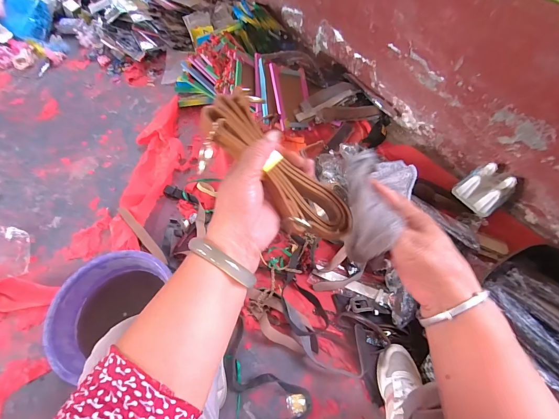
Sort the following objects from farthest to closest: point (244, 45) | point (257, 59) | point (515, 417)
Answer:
point (244, 45) > point (257, 59) > point (515, 417)

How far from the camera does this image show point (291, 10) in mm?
1277

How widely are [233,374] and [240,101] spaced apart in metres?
0.646

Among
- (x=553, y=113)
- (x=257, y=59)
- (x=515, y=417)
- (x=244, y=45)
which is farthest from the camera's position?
(x=244, y=45)

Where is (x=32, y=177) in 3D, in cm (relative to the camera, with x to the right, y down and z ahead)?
(-83.9, -10.7, 100.4)

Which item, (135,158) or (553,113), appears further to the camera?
(135,158)

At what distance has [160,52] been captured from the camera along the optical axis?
1.302 meters

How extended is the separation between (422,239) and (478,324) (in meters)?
0.081

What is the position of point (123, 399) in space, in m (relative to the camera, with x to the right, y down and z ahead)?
(-0.117, 0.143, 0.223)

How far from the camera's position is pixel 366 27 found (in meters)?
0.999

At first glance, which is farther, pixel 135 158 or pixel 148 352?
pixel 135 158

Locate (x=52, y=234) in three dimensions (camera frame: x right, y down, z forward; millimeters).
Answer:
(-687, 75, 895)

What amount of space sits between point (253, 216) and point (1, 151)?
1.285 metres

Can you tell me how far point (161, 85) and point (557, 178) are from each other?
1352 mm

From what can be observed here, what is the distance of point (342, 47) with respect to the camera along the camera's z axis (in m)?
1.141

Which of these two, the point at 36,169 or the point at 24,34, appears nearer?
the point at 36,169

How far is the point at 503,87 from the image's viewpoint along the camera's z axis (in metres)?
0.767

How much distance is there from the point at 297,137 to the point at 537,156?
69.8cm

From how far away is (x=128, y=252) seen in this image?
30.13 inches

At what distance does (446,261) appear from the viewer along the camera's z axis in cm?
26.1

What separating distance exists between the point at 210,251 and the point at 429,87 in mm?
957

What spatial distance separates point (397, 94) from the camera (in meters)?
1.047

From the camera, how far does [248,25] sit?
123.7cm
